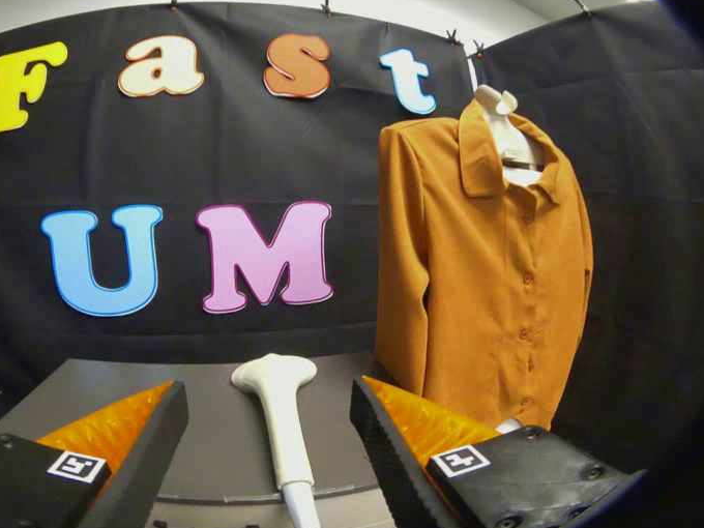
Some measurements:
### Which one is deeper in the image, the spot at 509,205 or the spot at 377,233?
The spot at 377,233

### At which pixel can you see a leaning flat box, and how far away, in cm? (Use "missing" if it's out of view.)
missing

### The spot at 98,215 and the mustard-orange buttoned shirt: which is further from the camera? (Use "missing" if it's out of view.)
The spot at 98,215

